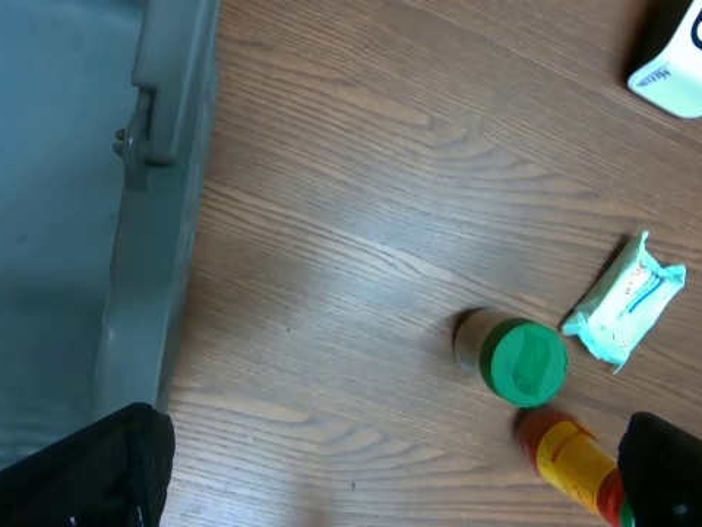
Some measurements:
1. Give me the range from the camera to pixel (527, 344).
Looks like 35.4 cm.
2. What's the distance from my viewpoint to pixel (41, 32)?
Close to 37.8 cm.
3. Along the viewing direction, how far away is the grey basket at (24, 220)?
It's roughly 38.2 cm from the lens.
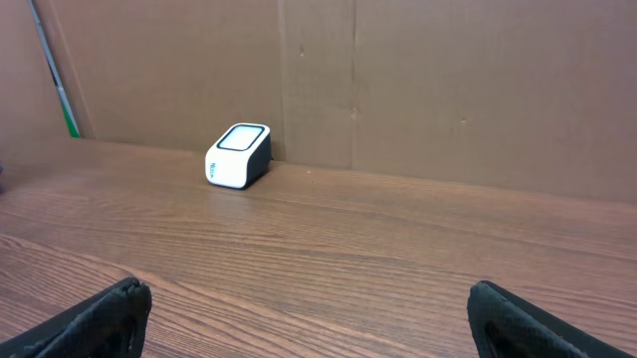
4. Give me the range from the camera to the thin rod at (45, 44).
Looks like 85.7 cm.
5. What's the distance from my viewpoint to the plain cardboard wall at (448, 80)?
Close to 53.1 cm.
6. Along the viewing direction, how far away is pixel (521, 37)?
It's roughly 47.3 cm from the lens.
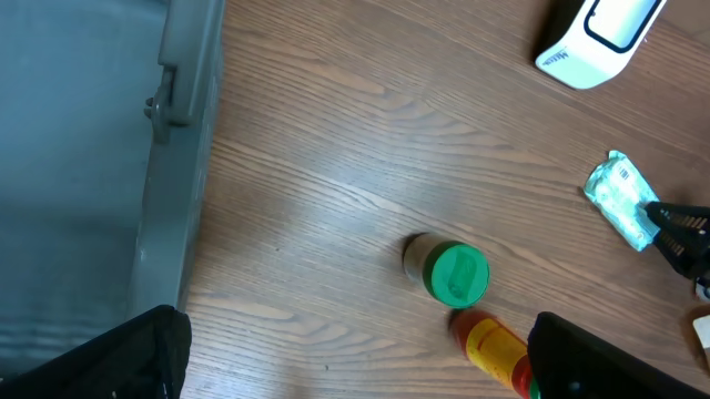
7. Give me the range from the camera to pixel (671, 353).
Looks like 54.0 cm.
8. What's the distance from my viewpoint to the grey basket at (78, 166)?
Close to 35.8 cm.
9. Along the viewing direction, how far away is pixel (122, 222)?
It's roughly 36.7 cm from the lens.
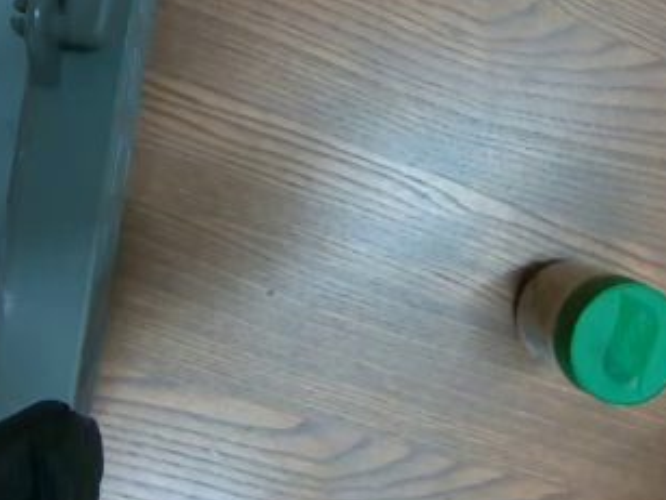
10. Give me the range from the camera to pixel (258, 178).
Looks like 41.0 cm.
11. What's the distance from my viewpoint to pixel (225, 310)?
Close to 41.8 cm.
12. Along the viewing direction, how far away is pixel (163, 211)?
It's roughly 40.8 cm from the lens.
